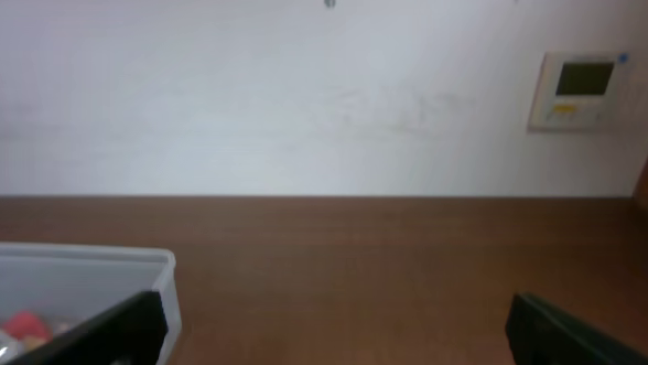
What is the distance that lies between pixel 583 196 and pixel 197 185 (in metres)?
0.736

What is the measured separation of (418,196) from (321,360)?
15.18 inches

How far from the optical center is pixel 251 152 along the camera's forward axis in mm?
652

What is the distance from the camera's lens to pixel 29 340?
1.253 feet

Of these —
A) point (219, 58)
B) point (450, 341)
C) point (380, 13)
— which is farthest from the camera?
point (219, 58)

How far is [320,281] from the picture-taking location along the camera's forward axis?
0.477 metres

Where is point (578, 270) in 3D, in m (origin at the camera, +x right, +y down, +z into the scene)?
(0.352, 0.122, 0.485)

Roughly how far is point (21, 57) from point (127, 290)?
1.523ft

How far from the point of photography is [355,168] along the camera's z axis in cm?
65.8

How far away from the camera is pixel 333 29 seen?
1.796 feet

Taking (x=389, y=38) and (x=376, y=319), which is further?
(x=389, y=38)

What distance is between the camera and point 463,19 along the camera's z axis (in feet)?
1.739

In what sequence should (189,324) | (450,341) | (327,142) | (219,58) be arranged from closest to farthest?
(450,341) < (189,324) < (219,58) < (327,142)

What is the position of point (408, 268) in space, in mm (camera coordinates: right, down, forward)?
(117, 119, 496)

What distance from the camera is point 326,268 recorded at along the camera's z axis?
0.500 metres

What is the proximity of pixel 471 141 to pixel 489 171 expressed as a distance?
7.3 centimetres

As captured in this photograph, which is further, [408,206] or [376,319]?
[408,206]

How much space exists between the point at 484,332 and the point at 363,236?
0.221 meters

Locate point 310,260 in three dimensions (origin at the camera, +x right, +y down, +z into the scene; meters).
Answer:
(-0.019, 0.112, 0.515)

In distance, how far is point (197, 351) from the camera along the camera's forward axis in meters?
0.386

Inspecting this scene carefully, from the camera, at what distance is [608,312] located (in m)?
0.420

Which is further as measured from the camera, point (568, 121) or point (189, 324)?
point (568, 121)

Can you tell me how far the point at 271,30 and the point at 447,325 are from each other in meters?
0.481
